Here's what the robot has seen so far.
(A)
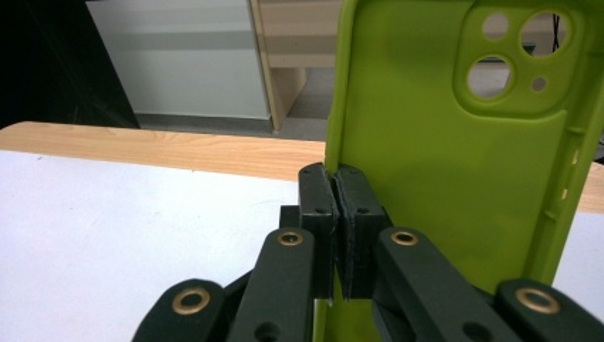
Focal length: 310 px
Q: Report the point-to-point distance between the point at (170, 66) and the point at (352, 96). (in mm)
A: 1534mm
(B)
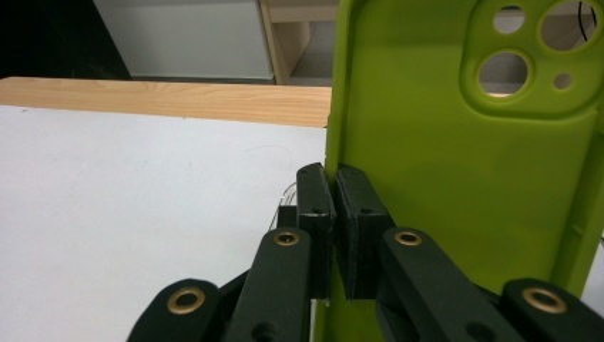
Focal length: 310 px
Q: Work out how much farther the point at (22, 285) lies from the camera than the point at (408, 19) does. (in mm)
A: 97mm
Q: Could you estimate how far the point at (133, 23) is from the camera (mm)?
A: 1385mm
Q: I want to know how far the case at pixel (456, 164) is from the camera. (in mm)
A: 94mm
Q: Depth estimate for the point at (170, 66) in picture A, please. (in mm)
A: 1421mm
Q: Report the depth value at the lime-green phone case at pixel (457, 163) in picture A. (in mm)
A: 100mm
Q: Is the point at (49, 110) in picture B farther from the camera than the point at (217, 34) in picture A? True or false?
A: false
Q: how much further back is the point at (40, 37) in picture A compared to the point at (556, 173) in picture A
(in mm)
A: 1034mm
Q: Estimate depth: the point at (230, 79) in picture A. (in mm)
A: 1389mm
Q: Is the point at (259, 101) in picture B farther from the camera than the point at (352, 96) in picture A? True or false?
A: true
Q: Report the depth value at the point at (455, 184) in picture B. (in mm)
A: 95mm
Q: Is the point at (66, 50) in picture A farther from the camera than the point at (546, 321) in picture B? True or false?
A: true
